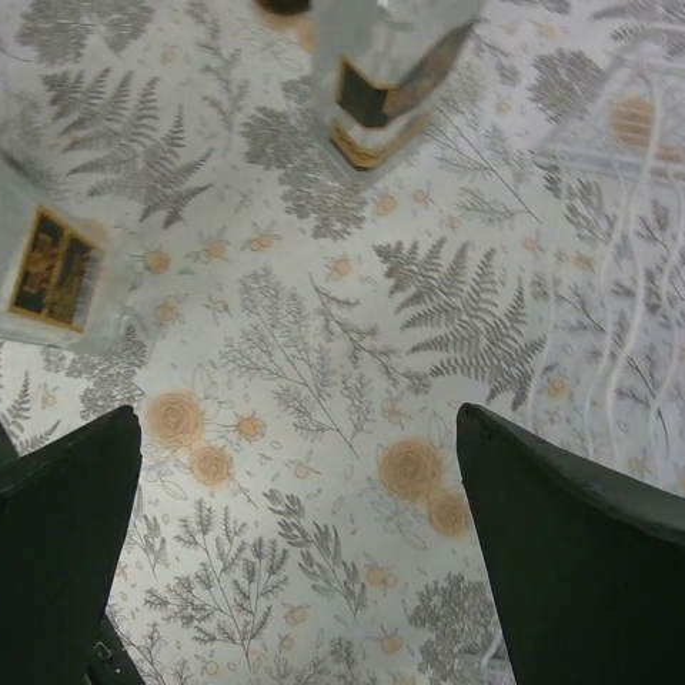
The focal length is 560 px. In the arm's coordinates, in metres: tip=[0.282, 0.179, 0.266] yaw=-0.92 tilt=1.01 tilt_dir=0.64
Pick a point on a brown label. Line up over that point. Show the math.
Brown label: pixel (57, 278)
Spot straight below the gripper: (294, 425)
Gap right in the image ≈ -0.115 m
Gap up in the image ≈ 0.070 m
Image right, in the arm's axes = (cos(yaw), sin(yaw)) = (cos(-0.92), sin(-0.92)) = (0.606, -0.796)
Image up, in the arm's axes = (-sin(yaw), cos(yaw)) = (0.796, 0.606)
Move = gap right · image right + gap up · image up = -0.115 · (0.606, -0.796) + 0.070 · (0.796, 0.606) = (-0.014, 0.134) m
New position = tip + move = (0.282, 0.179) + (-0.014, 0.134) = (0.268, 0.313) m
Length of the move = √((-0.014)² + 0.134²) = 0.135 m
Lined up before moving (within 0.02 m)? 0.135 ≥ 0.02, so no
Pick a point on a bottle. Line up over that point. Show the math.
Bottle: pixel (384, 53)
Spot straight below the gripper: (294, 425)
Gap right in the image ≈ 0.041 m
Gap up in the image ≈ 0.166 m
Image right, in the arm's axes = (cos(yaw), sin(yaw)) = (cos(-0.92), sin(-0.92)) = (0.606, -0.796)
Image up, in the arm's axes = (-sin(yaw), cos(yaw)) = (0.796, 0.606)
Move = gap right · image right + gap up · image up = 0.041 · (0.606, -0.796) + 0.166 · (0.796, 0.606) = (0.157, 0.068) m
New position = tip + move = (0.282, 0.179) + (0.157, 0.068) = (0.439, 0.247) m
Length of the move = √(0.157² + 0.068²) = 0.171 m
Lined up before moving (within 0.02 m)? 0.171 ≥ 0.02, so no
